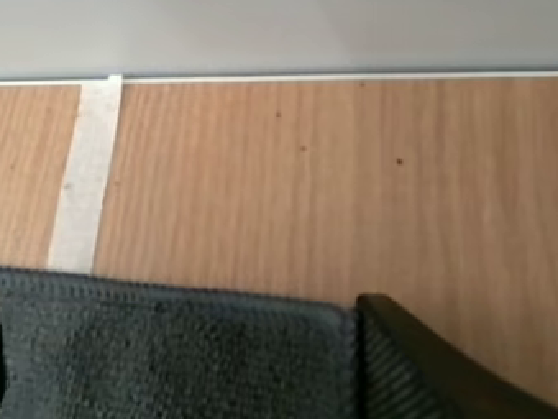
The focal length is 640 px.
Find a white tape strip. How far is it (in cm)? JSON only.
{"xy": [74, 234], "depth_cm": 14.7}
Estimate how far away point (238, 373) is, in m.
0.127
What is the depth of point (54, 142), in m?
0.156
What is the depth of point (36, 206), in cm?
15.2
